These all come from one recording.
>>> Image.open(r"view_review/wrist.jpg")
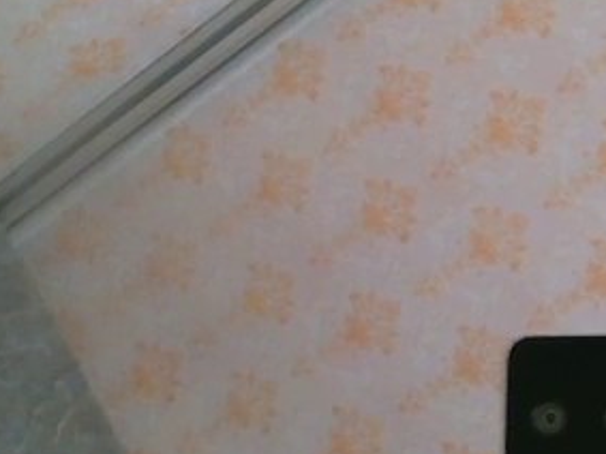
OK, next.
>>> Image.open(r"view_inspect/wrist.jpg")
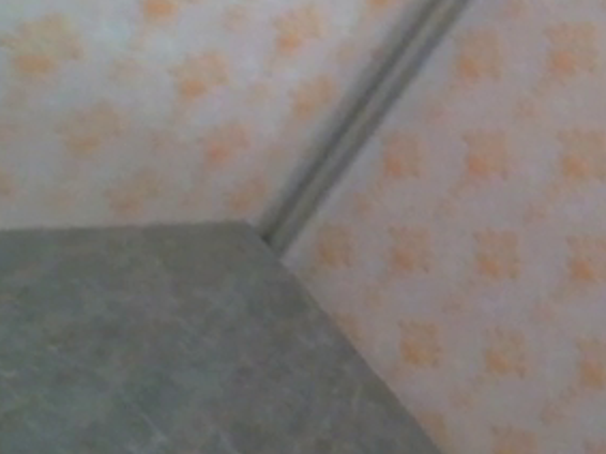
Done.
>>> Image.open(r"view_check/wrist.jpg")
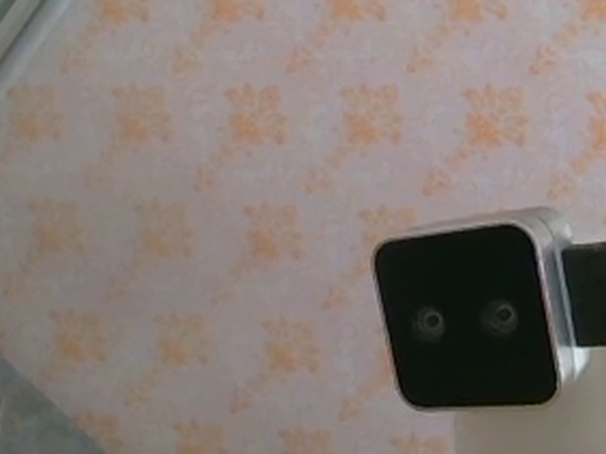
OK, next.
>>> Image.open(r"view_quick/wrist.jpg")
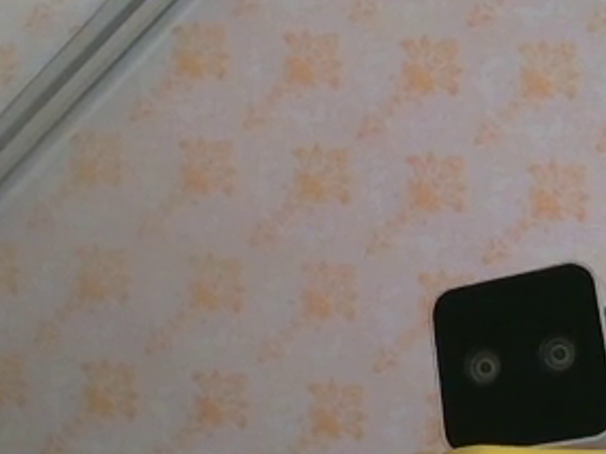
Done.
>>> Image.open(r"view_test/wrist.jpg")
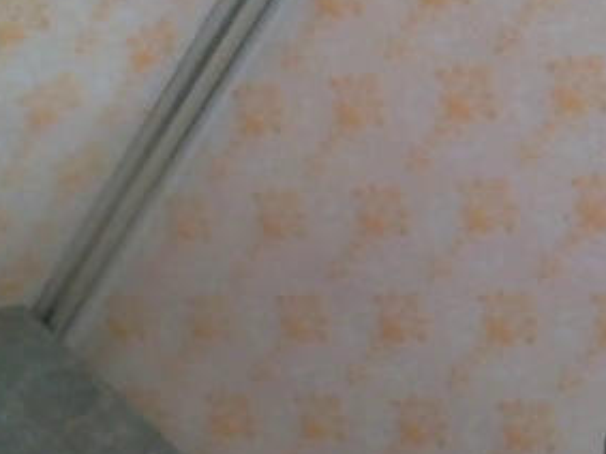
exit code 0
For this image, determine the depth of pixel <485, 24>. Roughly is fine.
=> 67cm
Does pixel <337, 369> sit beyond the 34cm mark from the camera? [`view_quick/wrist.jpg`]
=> yes
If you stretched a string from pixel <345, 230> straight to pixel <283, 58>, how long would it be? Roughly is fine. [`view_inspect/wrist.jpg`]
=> 21cm
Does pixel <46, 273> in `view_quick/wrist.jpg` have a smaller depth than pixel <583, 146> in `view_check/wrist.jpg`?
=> no
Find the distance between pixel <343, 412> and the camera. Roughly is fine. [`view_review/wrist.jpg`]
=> 68cm
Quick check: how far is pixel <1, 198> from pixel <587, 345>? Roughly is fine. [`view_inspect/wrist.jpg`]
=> 50cm
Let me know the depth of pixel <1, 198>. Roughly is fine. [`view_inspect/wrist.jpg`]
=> 66cm
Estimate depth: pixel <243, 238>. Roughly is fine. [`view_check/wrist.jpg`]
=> 70cm
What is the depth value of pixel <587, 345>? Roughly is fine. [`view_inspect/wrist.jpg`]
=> 73cm
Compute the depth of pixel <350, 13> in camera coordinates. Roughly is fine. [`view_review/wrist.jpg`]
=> 71cm
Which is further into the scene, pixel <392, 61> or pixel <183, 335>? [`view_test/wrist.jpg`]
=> pixel <183, 335>
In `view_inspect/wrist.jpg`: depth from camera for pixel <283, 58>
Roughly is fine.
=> 75cm
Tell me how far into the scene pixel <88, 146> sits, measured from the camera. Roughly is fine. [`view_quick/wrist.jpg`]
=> 73cm
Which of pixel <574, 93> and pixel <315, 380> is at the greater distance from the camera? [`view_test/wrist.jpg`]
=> pixel <315, 380>
